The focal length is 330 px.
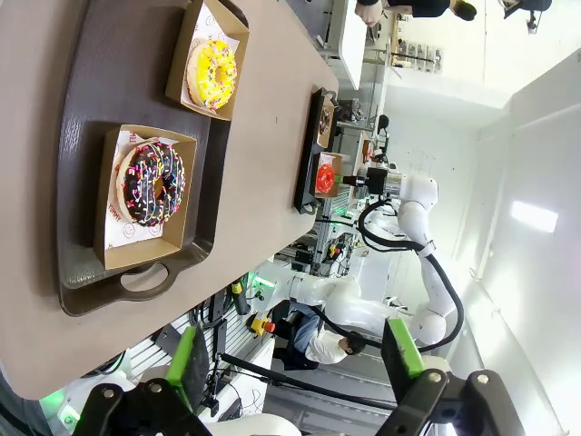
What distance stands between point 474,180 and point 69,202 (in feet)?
16.067

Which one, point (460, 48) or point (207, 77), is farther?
point (460, 48)

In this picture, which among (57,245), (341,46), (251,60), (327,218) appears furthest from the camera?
(327,218)

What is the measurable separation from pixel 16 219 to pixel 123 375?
1.485 ft

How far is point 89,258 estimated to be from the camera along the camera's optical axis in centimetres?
30.7

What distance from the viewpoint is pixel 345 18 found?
117.9 centimetres

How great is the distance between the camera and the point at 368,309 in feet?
3.448

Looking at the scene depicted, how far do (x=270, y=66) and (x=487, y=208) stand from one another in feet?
12.633

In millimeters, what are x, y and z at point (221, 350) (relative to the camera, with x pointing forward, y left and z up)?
(1020, 227, -424)

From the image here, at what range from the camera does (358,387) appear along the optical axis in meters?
3.738

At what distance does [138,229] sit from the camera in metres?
0.362

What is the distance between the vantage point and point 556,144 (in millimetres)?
2148

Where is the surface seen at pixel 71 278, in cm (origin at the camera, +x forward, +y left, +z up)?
(28.6, 22.7, -5.8)

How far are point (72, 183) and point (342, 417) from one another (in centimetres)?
310.0

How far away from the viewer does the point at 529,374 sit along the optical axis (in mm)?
1810

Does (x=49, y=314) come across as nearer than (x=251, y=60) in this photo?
Yes

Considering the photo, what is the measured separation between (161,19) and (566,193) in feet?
9.309

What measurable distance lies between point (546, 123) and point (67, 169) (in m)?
3.509

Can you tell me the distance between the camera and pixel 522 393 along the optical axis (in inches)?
70.91

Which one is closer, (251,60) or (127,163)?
(127,163)

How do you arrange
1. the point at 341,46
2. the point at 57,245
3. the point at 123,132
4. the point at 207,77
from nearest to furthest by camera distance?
the point at 57,245 → the point at 123,132 → the point at 207,77 → the point at 341,46

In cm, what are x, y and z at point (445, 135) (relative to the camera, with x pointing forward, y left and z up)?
(423.0, -222.6, 123.6)

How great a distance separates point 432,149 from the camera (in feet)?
14.260
